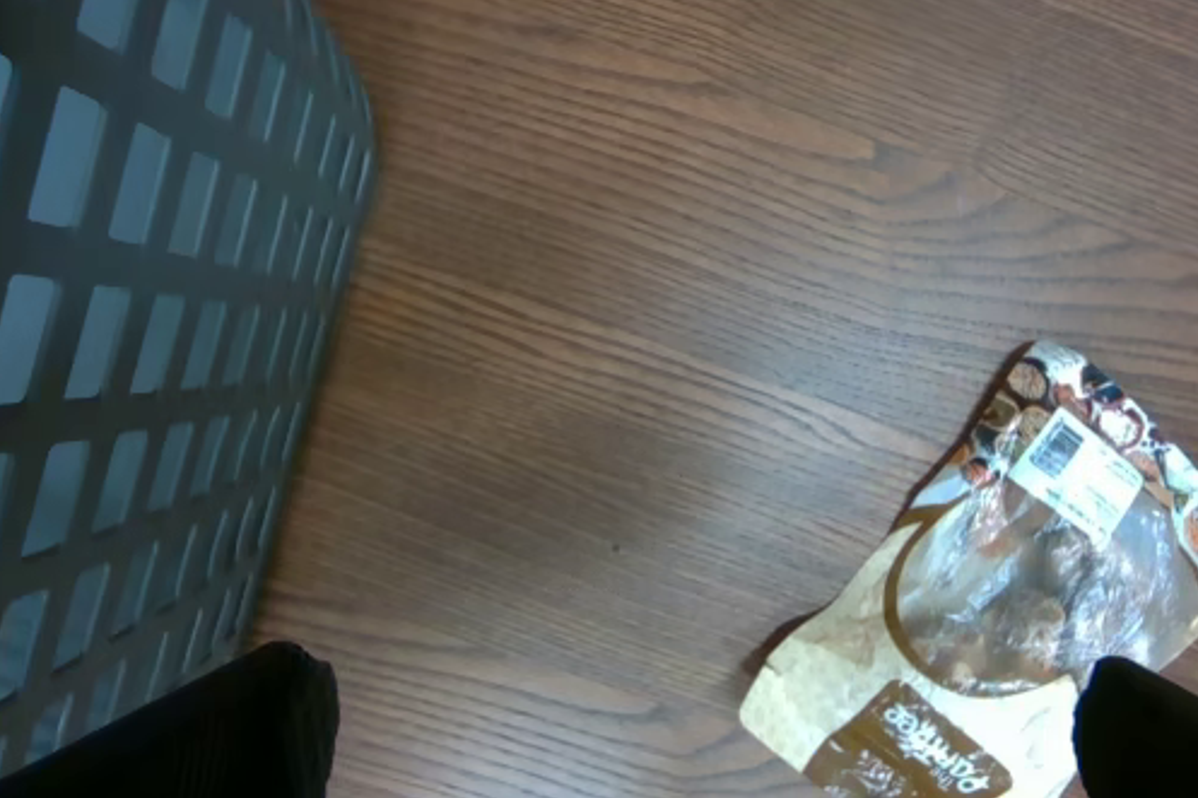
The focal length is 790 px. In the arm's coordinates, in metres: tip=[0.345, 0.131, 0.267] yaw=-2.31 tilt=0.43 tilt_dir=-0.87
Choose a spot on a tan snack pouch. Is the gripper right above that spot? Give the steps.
Tan snack pouch: at (1078, 553)
Going straight down, the gripper lands at: (663, 468)
Offset right in the image ≈ 0.182 m
Offset up in the image ≈ -0.033 m
Image right, in the arm's axes = (cos(yaw), sin(yaw)) = (cos(-2.31), sin(-2.31)) = (-0.674, -0.739)
Image up, in the arm's axes = (-sin(yaw), cos(yaw)) = (0.739, -0.674)
Move = offset right · image right + offset up · image up = 0.182 · (-0.674, -0.739) + (-0.033) · (0.739, -0.674) = (-0.147, -0.112) m
Target = tip + move = (0.345, 0.131) + (-0.147, -0.112) = (0.198, 0.019) m
Length of the move = √((-0.147)² + (-0.112)²) = 0.185 m
Lined up (within 0.02 m)? 0.185 ≥ 0.02, so no
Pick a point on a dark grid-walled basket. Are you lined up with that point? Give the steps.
Dark grid-walled basket: at (153, 145)
Going straight down, the gripper lands at: (663, 468)
Offset right in the image ≈ -0.122 m
Offset up in the image ≈ 0.093 m
Image right, in the arm's axes = (cos(yaw), sin(yaw)) = (cos(-2.31), sin(-2.31)) = (-0.674, -0.739)
Image up, in the arm's axes = (-sin(yaw), cos(yaw)) = (0.739, -0.674)
Move = offset right · image right + offset up · image up = -0.122 · (-0.674, -0.739) + 0.093 · (0.739, -0.674) = (0.151, 0.027) m
Target = tip + move = (0.345, 0.131) + (0.151, 0.027) = (0.496, 0.158) m
Length of the move = √(0.151² + 0.027²) = 0.153 m
Lined up (within 0.02 m)? 0.153 ≥ 0.02, so no
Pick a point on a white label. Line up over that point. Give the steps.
White label: at (1073, 471)
Going straight down, the gripper lands at: (663, 468)
Offset right in the image ≈ 0.182 m
Offset up in the image ≈ 0.002 m
Image right, in the arm's axes = (cos(yaw), sin(yaw)) = (cos(-2.31), sin(-2.31)) = (-0.674, -0.739)
Image up, in the arm's axes = (-sin(yaw), cos(yaw)) = (0.739, -0.674)
Move = offset right · image right + offset up · image up = 0.182 · (-0.674, -0.739) + 0.002 · (0.739, -0.674) = (-0.121, -0.136) m
Target = tip + move = (0.345, 0.131) + (-0.121, -0.136) = (0.224, -0.005) m
Length of the move = √((-0.121)² + (-0.136)²) = 0.182 m
Lined up before moving (within 0.02 m)? 0.182 ≥ 0.02, so no
